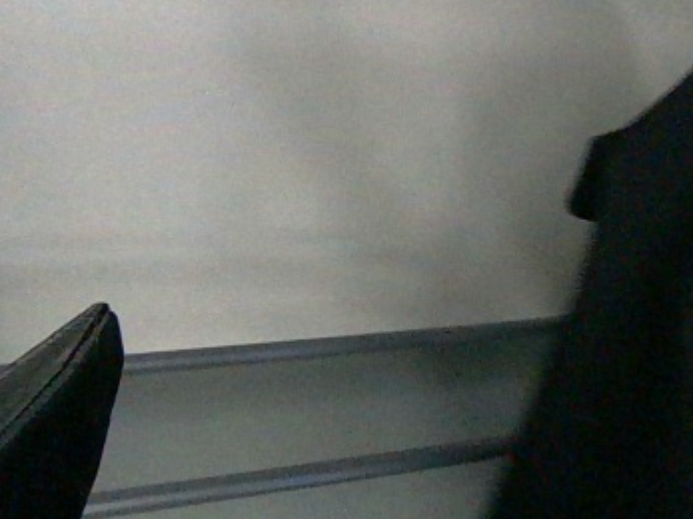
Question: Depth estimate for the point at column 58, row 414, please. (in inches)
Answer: 3.3in

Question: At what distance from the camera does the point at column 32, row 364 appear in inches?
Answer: 3.3in

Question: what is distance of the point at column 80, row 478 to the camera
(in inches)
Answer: 3.7in

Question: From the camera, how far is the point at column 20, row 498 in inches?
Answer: 3.1in

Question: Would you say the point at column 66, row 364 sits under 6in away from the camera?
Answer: yes

